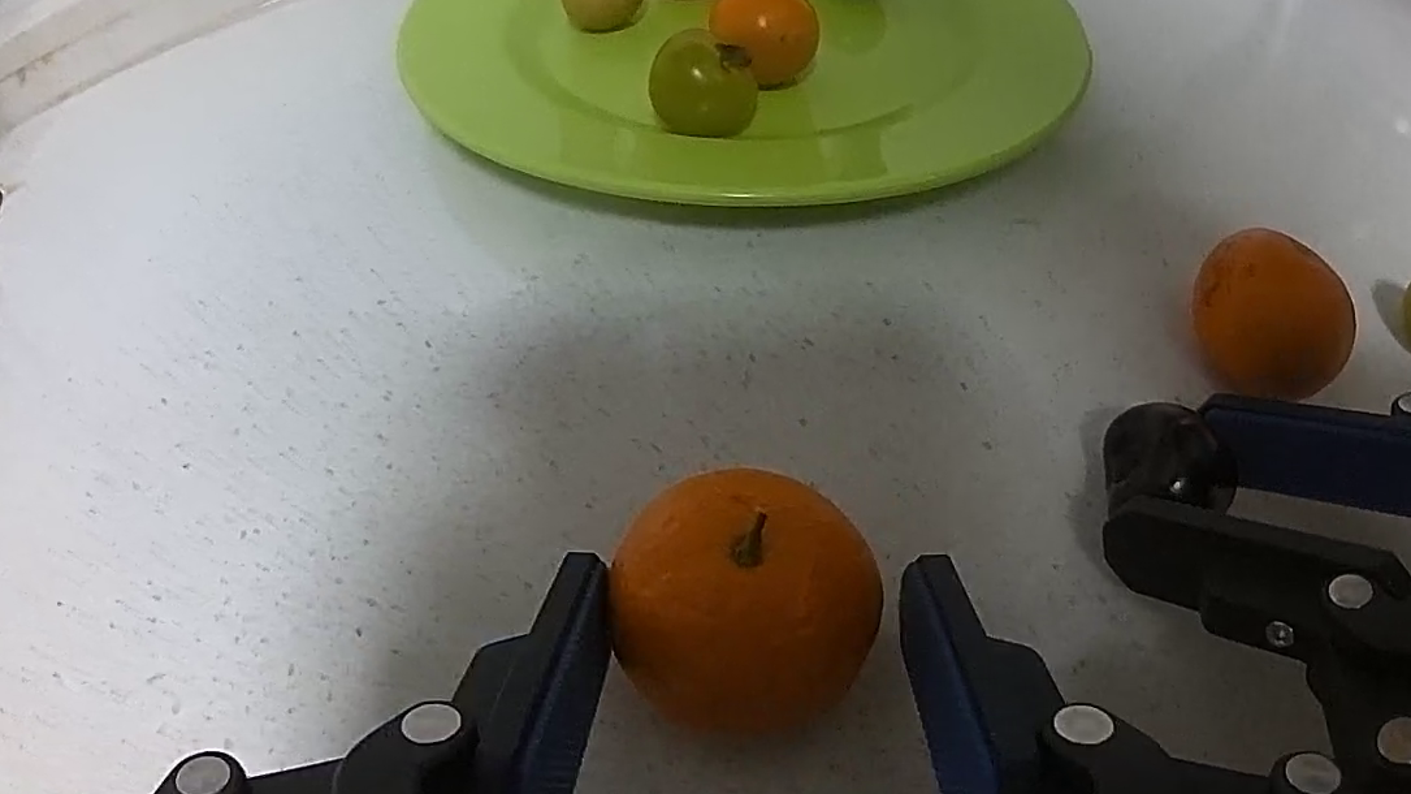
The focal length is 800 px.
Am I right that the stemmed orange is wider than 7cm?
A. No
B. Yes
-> A
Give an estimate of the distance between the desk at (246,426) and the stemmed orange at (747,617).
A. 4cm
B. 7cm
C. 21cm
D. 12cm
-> D
